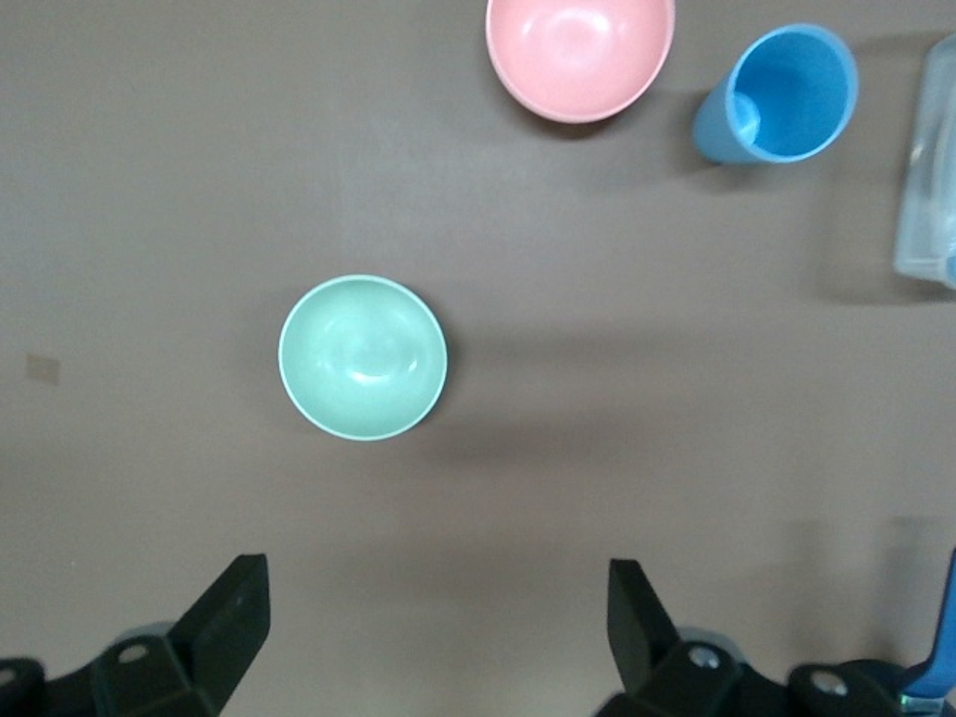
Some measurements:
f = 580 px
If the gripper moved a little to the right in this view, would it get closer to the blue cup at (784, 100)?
yes
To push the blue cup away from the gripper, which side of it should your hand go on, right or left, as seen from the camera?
left
